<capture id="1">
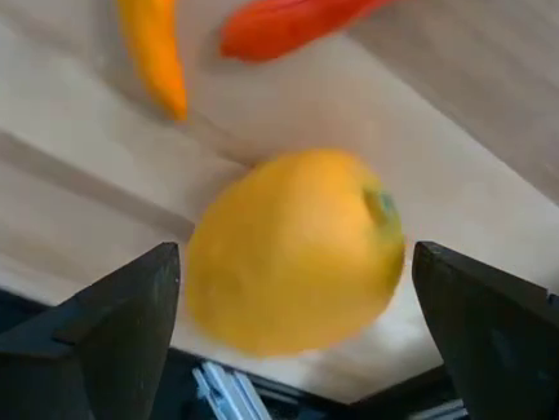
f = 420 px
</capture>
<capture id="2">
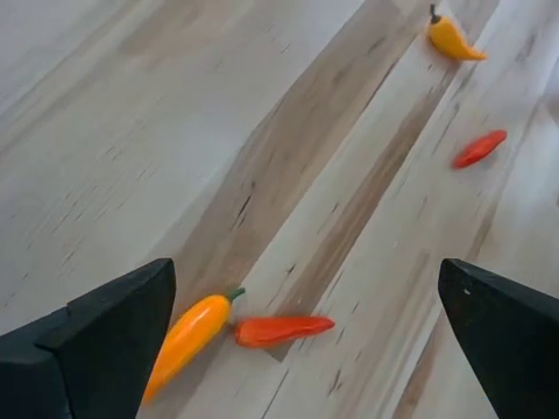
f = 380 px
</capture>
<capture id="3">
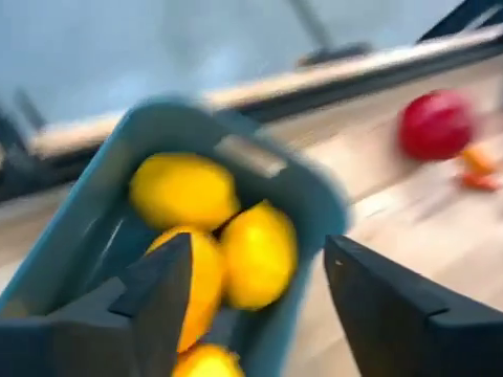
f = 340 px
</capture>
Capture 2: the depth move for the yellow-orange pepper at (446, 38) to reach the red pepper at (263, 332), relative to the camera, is closer
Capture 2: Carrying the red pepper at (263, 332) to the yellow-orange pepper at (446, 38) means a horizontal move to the right in the frame.
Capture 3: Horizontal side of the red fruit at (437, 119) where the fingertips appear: left
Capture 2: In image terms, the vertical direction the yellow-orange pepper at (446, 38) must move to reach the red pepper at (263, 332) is down.
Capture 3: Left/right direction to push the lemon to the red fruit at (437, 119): right.
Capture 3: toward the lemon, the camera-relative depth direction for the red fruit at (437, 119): closer
